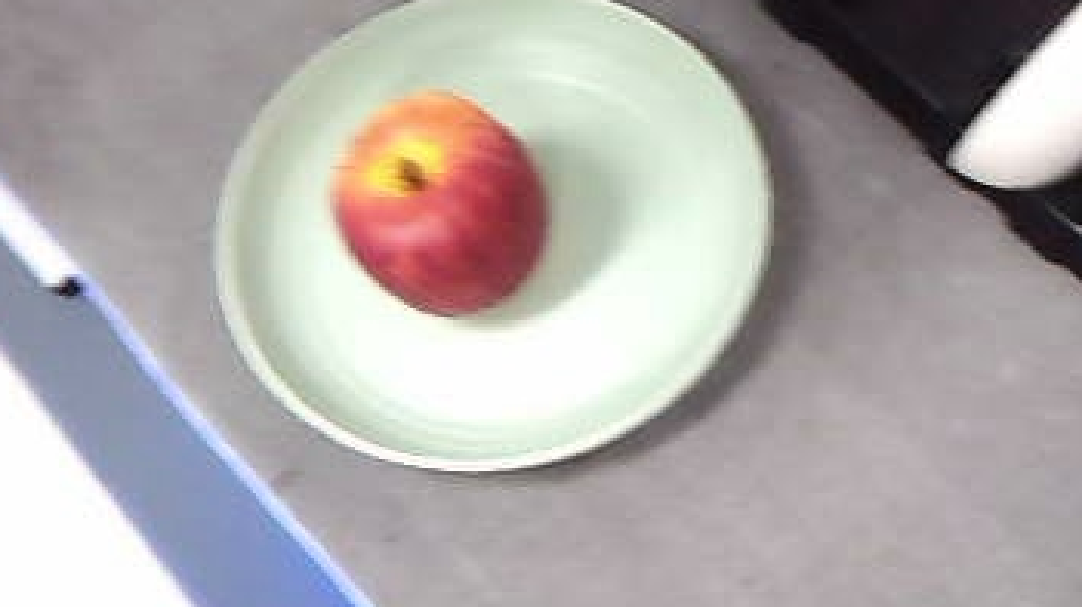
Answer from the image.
Query: width of the apple seen at column 442, row 201? Answer in cm. Answer in a sentence.
Result: The apple seen at column 442, row 201 is approximately 7.4 cm in width.
Query: Range to the plate seen at column 655, row 195? Answer in cm. Answer in a sentence.
Result: Along the camera's viewing axis, the plate seen at column 655, row 195 is 52.7 cm out.
Query: How far does the rack seen at column 1024, row 23 lie from the point of view of this shot? Answer in cm. Answer in a sentence.
Result: The distance from the camera to the rack seen at column 1024, row 23 is 53.7 cm.
Query: distance from camera to the apple seen at column 442, row 201? Answer in cm. Answer in a sentence.
Result: From the lens, the apple seen at column 442, row 201 is about 46.0 cm away.
